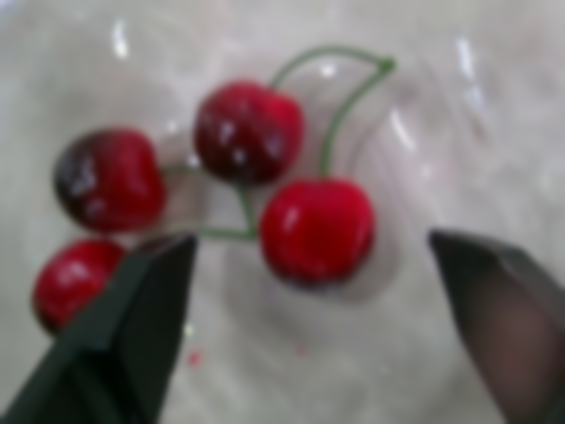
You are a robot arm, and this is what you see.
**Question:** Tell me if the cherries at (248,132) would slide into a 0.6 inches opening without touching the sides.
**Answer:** no

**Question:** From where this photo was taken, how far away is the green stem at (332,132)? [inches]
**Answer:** 4.3 inches

